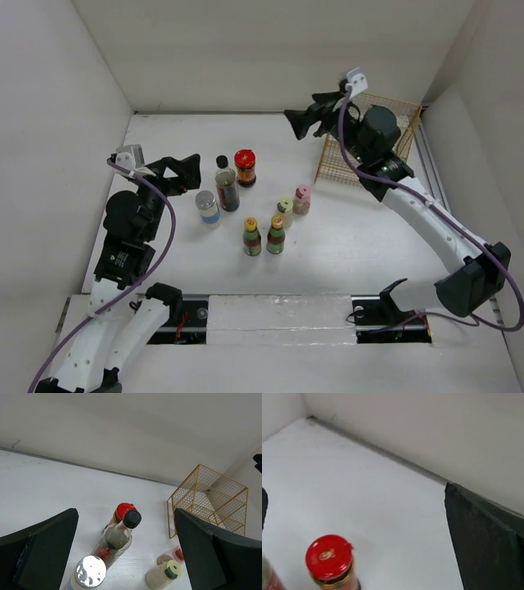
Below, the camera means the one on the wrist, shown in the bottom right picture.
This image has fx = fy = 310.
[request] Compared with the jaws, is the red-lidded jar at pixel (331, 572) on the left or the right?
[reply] left
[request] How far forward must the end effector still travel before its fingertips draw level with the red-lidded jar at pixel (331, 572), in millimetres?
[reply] 61 mm
